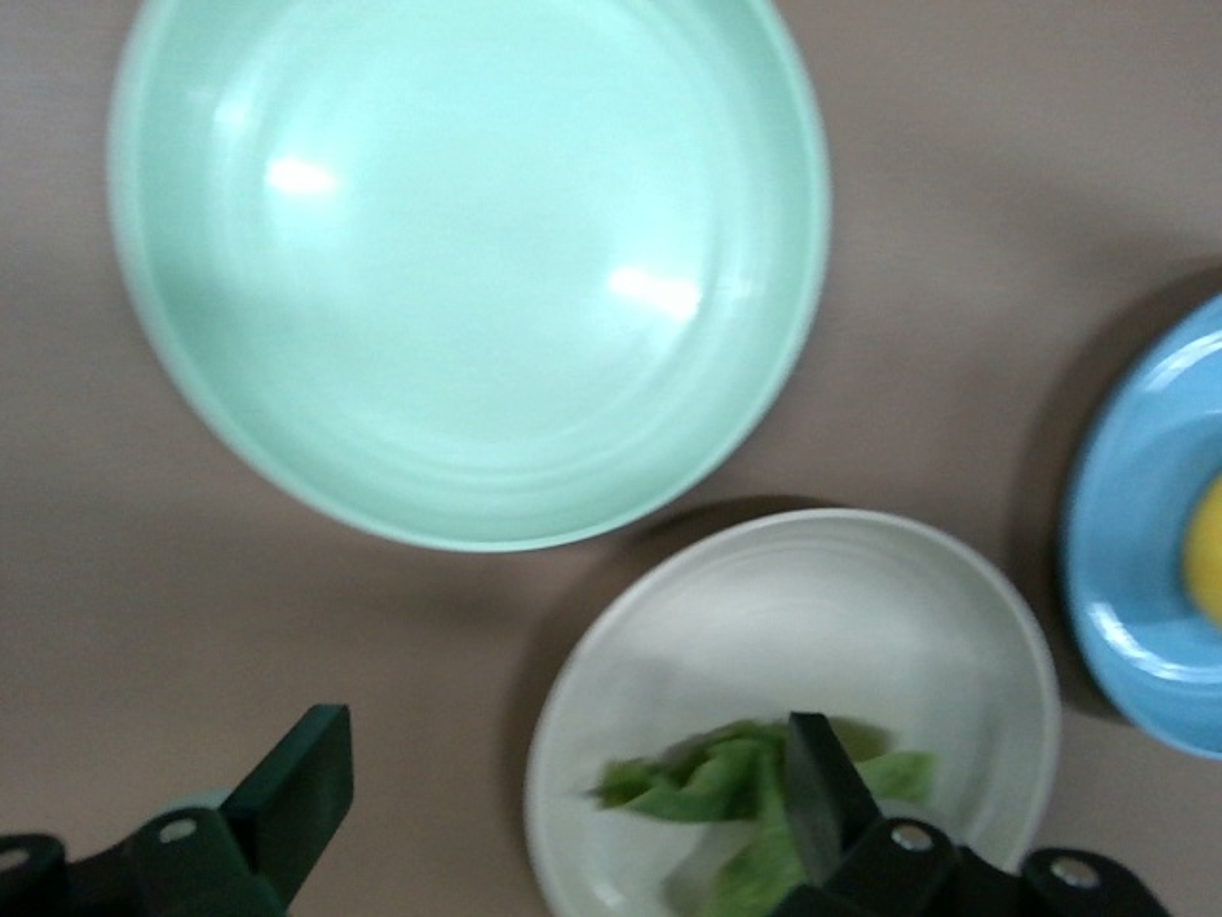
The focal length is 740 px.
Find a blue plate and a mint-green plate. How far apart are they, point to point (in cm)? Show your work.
Blue plate: at (1152, 459), depth ~ 28.5 cm
Mint-green plate: at (472, 262), depth ~ 23.0 cm
Gap across the image ~ 26.0 cm
Depth gap = 28.5 - 23.0 = 5.5 cm
Total distance = sqrt(gap across the image**2 + depth gap**2) = sqrt(26.0**2 + 5.5**2) = 26.6 cm
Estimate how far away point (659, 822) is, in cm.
27.3
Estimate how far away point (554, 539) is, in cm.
23.0
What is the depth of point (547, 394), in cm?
24.1
